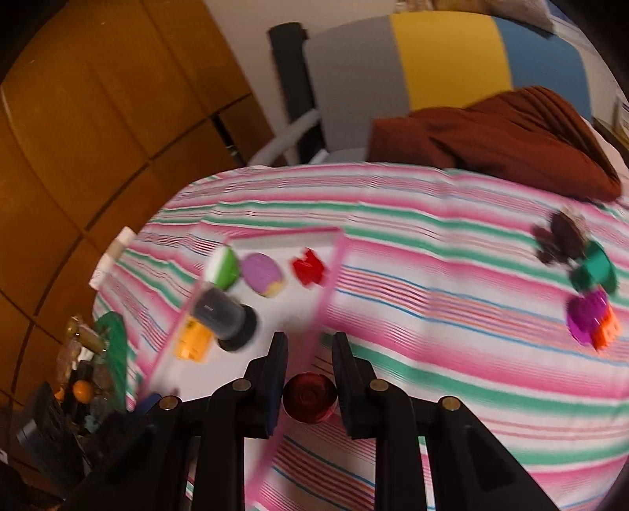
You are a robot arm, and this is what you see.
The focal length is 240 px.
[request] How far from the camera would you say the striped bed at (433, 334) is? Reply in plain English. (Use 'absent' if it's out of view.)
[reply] Somewhere near 18.6 cm.
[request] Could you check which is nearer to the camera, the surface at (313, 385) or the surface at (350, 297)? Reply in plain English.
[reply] The surface at (313, 385) is nearer the lens.
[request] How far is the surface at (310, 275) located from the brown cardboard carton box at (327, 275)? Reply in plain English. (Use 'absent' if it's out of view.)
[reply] absent
